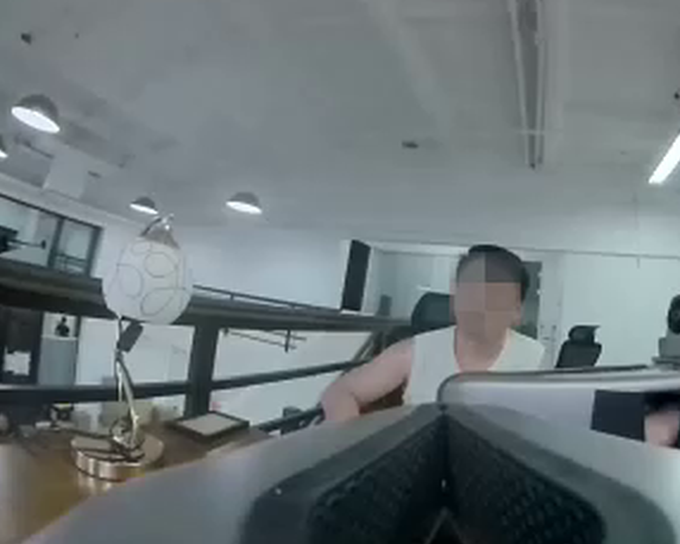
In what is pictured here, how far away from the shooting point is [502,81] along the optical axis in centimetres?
293.7

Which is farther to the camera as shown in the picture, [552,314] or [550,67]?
[552,314]

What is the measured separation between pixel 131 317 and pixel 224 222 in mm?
6593

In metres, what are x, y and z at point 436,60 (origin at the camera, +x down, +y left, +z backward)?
(-1.994, -0.818, -2.939)

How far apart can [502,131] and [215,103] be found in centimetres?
359.4

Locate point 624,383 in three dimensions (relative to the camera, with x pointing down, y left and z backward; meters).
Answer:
(0.040, -0.090, -0.092)

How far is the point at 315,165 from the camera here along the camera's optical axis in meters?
5.410

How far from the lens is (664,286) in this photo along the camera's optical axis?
3.531m

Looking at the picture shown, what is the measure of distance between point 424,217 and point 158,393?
4.732m

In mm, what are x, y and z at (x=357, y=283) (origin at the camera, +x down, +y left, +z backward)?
(197, -282, -5952)

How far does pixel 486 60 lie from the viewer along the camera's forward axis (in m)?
2.746

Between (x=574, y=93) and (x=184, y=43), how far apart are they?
4.098 meters

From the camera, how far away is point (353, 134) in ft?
14.533

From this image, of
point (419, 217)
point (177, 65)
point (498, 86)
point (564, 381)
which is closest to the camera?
point (564, 381)

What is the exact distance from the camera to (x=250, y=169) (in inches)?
230.19

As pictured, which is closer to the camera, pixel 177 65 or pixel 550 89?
pixel 550 89

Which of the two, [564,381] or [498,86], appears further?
[498,86]

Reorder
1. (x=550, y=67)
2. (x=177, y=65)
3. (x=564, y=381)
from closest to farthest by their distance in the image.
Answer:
(x=564, y=381) < (x=550, y=67) < (x=177, y=65)

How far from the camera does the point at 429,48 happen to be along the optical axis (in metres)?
2.826

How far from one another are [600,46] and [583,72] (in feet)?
1.192

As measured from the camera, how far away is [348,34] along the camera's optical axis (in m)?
2.878

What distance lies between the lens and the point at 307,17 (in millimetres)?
2793

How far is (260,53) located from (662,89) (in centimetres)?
407.7
